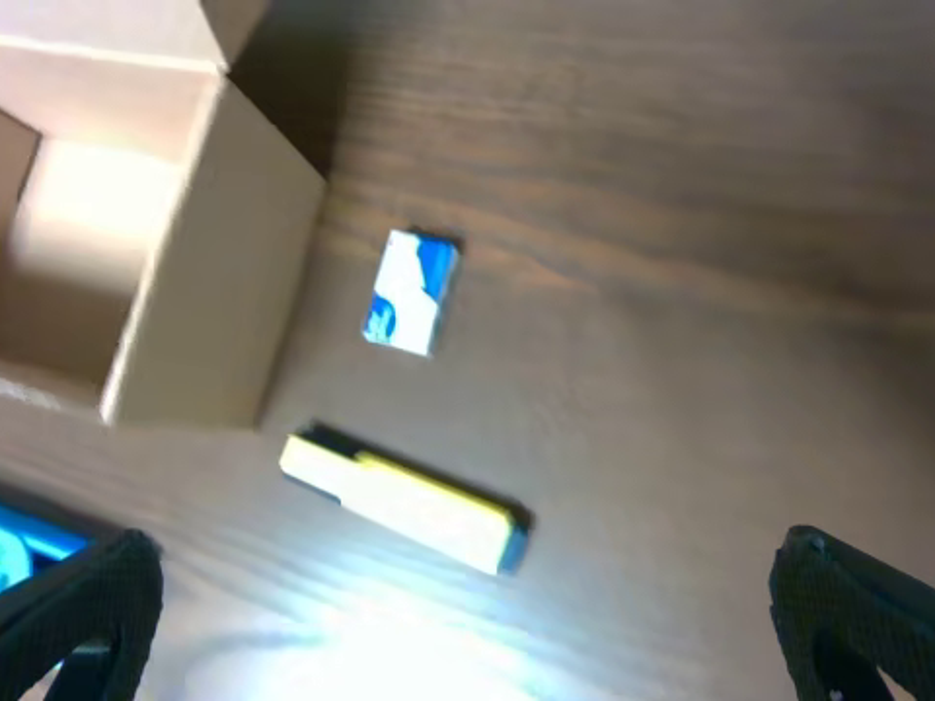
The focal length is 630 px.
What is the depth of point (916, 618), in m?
0.066
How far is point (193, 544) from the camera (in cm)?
31.1
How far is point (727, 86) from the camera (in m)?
0.291
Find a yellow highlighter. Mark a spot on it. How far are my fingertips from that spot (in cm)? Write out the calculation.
Where the fingertips would meet: at (458, 579), depth: about 9.5 cm
Yellow highlighter: at (462, 522), depth: about 27.3 cm
Forward = object depth - fingertip depth = 27.3 - 9.5 = 17.8 cm
Right of the fingertips: about 0.1 cm
Down from the fingertips: about 4.1 cm
Total distance = sqrt(forward^2 + right^2 + down^2) = sqrt(17.8^2 + 0.1^2 + 4.1^2) = 18.3 cm
